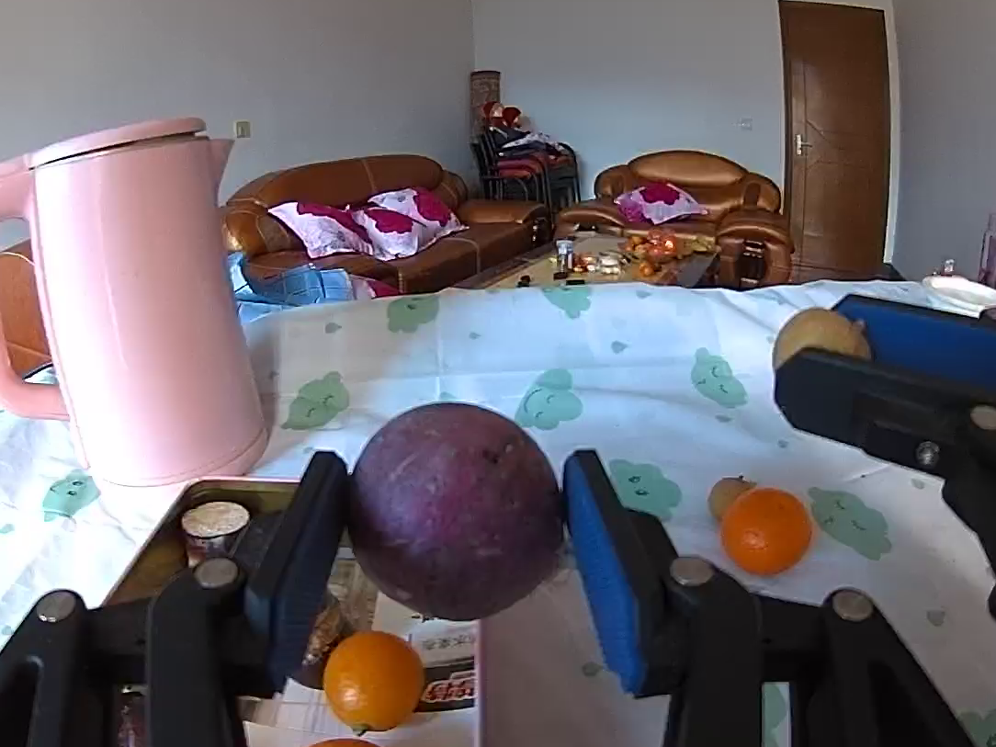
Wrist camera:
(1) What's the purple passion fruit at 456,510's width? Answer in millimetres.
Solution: 43 millimetres
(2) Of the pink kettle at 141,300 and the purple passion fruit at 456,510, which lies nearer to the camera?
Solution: The purple passion fruit
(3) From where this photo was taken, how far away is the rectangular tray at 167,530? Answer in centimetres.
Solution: 22.4 centimetres
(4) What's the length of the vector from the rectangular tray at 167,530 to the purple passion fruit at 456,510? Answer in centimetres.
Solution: 19.4 centimetres
